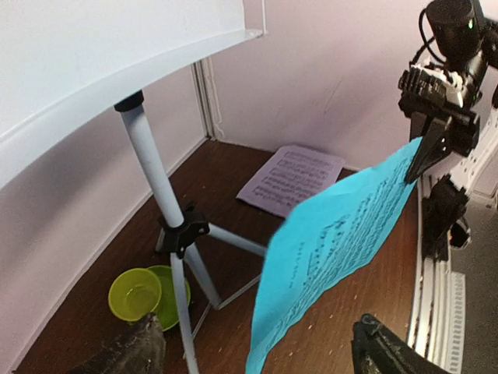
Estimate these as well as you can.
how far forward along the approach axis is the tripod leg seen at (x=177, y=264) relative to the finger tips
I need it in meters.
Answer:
0.150
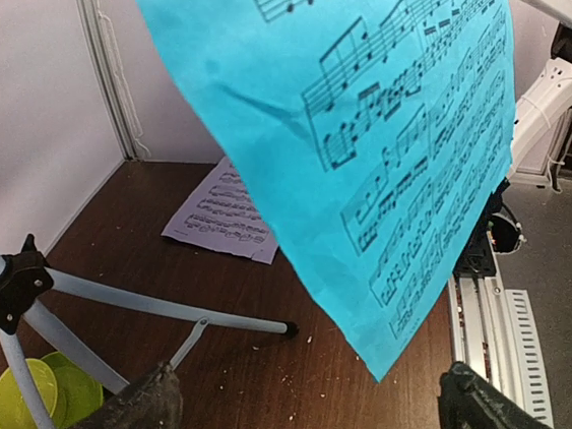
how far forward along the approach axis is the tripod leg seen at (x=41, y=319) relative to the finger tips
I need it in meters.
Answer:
0.069
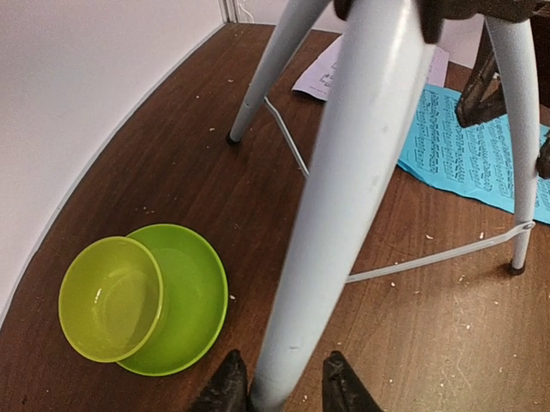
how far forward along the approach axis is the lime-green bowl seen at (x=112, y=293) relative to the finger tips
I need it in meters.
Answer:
0.129
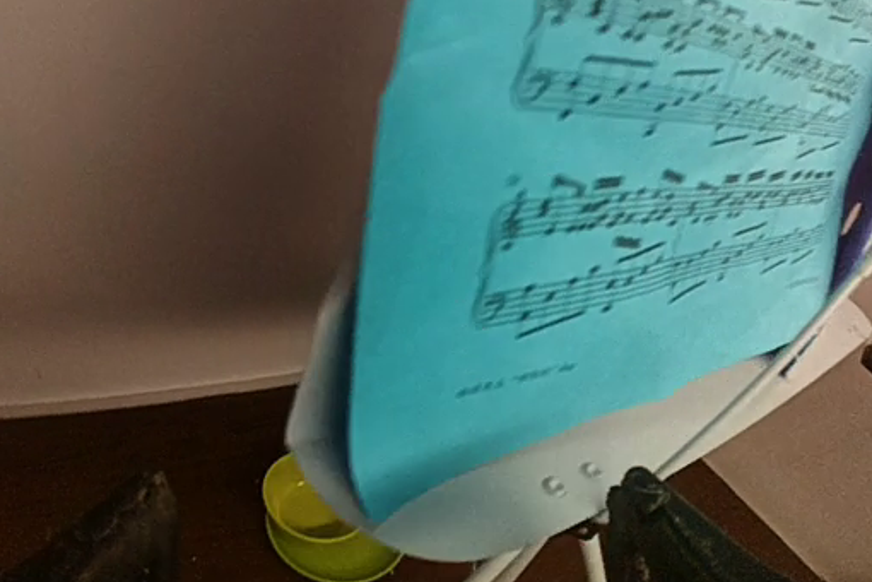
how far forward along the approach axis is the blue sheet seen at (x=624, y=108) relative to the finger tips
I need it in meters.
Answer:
0.041
